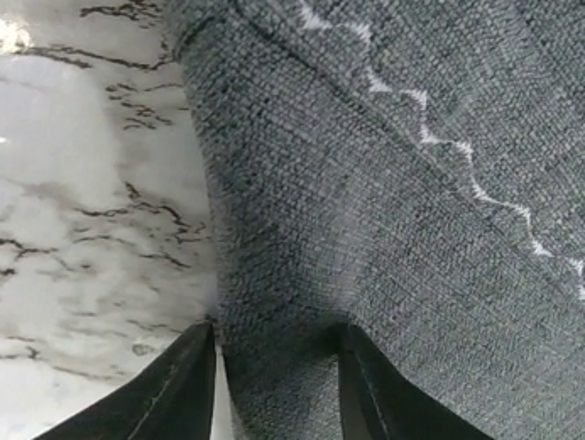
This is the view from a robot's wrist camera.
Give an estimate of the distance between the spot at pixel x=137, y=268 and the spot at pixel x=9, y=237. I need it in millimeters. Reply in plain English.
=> From the spot at pixel x=137, y=268 to the spot at pixel x=9, y=237 it is 26 mm.
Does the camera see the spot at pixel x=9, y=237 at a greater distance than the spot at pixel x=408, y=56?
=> yes
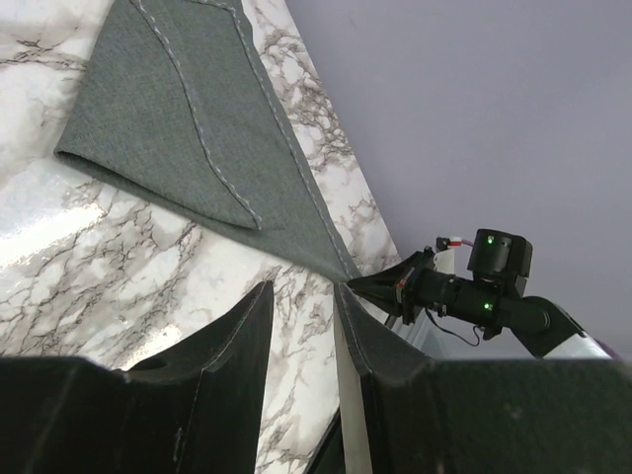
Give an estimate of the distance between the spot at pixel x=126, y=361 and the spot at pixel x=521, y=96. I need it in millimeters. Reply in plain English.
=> From the spot at pixel x=126, y=361 to the spot at pixel x=521, y=96 it is 619 mm.
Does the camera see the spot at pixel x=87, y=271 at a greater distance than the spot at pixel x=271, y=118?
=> no
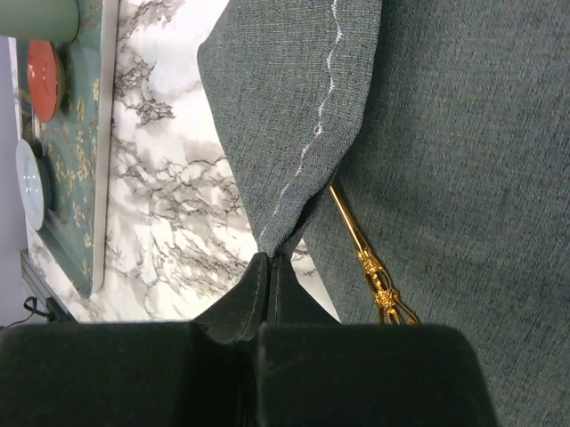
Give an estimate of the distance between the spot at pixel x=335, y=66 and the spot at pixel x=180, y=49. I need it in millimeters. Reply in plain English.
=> From the spot at pixel x=335, y=66 to the spot at pixel x=180, y=49 it is 186 mm.
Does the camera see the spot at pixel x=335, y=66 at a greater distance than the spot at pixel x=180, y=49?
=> no
